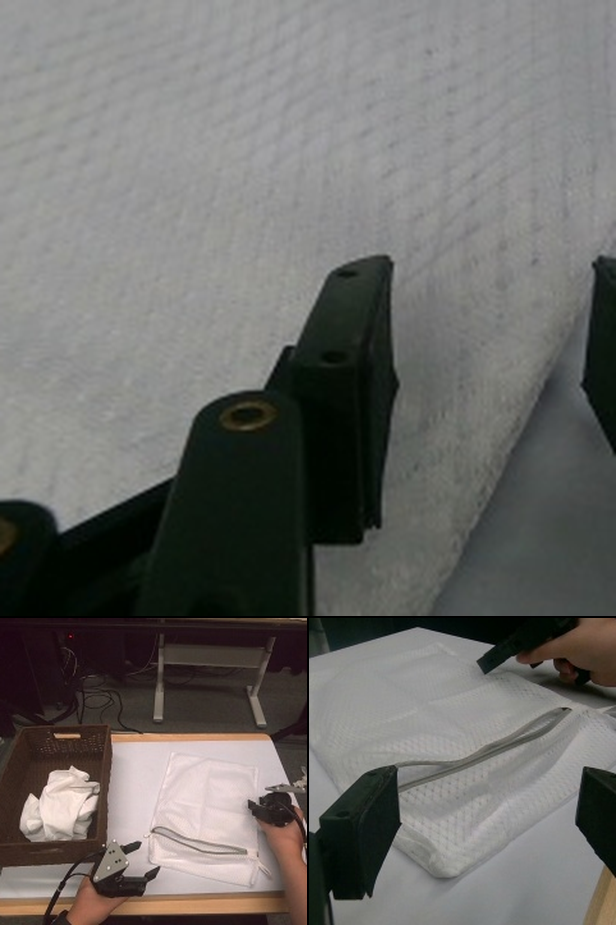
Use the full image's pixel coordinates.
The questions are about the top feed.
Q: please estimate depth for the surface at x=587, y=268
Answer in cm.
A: Looks like 10.1 cm.
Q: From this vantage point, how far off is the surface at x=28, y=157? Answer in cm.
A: Around 15.5 cm.
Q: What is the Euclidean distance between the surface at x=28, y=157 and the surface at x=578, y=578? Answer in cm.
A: approx 13.8 cm
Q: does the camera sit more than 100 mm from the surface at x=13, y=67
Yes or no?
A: Yes.
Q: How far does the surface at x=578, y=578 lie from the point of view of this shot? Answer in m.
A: It's roughly 0.093 m from the lens.
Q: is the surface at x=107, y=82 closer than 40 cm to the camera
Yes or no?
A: Yes.
